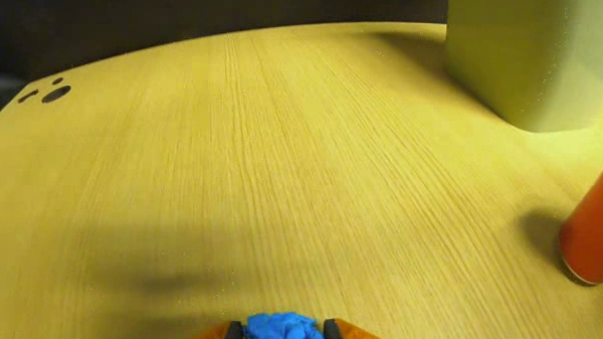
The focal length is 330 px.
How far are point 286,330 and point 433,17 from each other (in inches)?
25.31

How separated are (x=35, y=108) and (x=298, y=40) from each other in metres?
0.420

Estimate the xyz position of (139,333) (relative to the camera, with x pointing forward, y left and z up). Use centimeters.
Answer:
(14.0, 8.9, -10.3)

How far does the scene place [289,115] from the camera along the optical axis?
30.1cm

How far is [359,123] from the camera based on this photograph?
29.2 cm

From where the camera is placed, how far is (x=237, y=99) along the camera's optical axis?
32.6 centimetres

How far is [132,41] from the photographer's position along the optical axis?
44.9cm

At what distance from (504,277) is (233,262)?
6.90 inches

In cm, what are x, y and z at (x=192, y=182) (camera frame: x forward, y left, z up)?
(23.2, 8.2, -1.1)

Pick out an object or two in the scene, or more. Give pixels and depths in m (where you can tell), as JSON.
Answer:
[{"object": "bin", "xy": [535, 36]}, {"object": "wooden desktop", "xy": [253, 177], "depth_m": 0.236}]

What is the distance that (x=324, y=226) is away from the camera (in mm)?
202

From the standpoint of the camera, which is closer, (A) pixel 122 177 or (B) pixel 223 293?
(B) pixel 223 293

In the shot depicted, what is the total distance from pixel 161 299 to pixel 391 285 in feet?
0.439

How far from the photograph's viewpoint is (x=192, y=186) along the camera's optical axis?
22.8 centimetres

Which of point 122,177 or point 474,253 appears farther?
point 122,177

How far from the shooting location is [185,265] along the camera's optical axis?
177 millimetres

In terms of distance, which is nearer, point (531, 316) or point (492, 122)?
point (531, 316)

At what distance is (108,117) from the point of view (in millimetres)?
308
